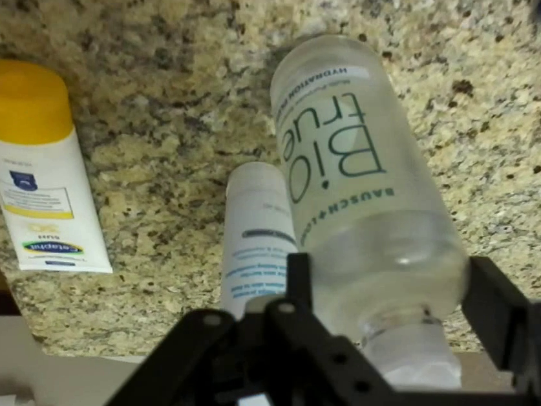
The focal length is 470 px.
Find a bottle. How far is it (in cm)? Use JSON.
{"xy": [377, 236], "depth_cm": 15.3}
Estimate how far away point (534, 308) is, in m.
0.129
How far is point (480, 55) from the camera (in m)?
0.254
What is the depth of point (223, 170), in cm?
29.1
